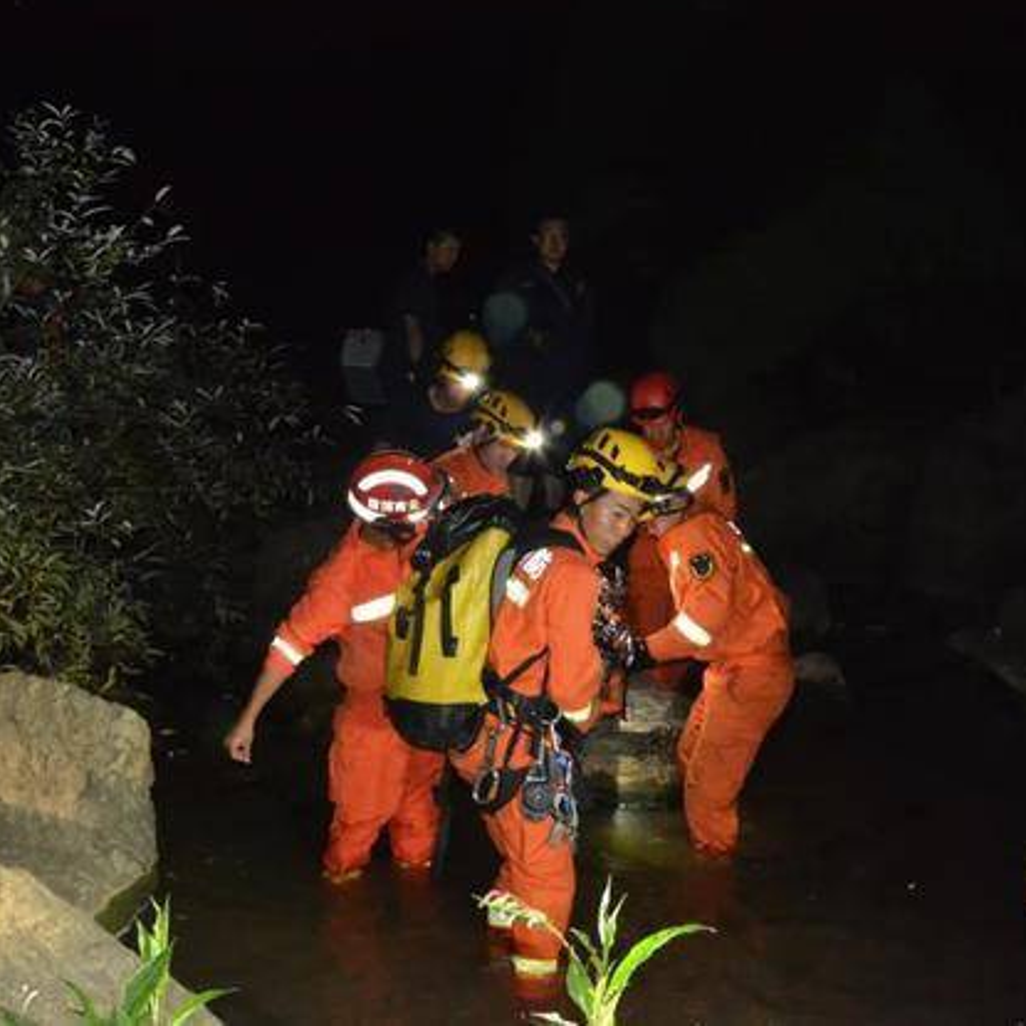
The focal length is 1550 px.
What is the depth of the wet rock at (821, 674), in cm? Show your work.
Opposite edges: (795, 676), (846, 676)
Actual size ≈ 28.8 cm
Apparent size = 846 - 795 = 51 px
Distance from the camera = focal length * actual size / apparent size = 1550 * 28.8 / 51 = 875.3 cm
